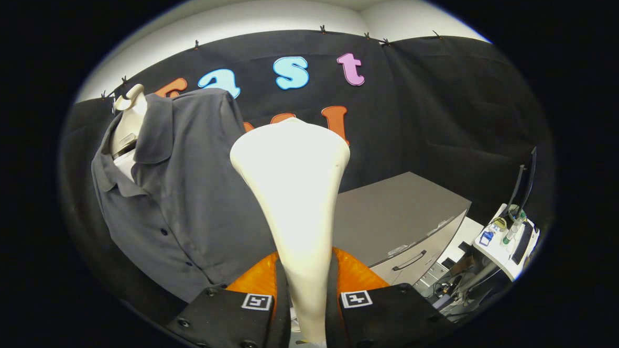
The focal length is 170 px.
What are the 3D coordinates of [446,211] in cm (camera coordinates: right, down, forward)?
(39.8, 11.9, 37.0)

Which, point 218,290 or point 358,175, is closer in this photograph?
point 218,290

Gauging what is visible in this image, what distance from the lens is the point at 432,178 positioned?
3.681 feet

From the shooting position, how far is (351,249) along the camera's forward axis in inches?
13.39

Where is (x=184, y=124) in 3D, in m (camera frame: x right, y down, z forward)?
(-0.212, -0.098, 0.224)

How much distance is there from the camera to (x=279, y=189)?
11.1 cm

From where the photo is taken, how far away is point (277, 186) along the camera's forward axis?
4.40 inches

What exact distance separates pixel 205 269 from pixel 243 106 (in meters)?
0.863

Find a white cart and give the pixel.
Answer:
(513, 245)

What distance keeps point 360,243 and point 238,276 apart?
0.297 metres

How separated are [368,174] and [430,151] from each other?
1.831 feet

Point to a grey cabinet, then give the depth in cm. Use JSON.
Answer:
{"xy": [402, 220], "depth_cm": 39.2}

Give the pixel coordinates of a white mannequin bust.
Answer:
(127, 122)

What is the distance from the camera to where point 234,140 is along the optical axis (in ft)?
0.853

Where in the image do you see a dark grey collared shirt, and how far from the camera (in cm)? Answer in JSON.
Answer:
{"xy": [187, 194], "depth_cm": 24.1}

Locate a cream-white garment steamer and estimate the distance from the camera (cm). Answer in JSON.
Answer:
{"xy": [294, 194], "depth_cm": 11.1}

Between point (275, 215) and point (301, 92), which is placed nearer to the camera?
point (275, 215)

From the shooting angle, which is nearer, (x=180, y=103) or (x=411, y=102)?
(x=180, y=103)

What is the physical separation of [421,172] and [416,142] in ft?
0.939

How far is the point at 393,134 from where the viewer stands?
4.180ft

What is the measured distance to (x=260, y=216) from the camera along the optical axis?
0.926 feet

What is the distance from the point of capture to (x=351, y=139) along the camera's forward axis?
115.9 cm
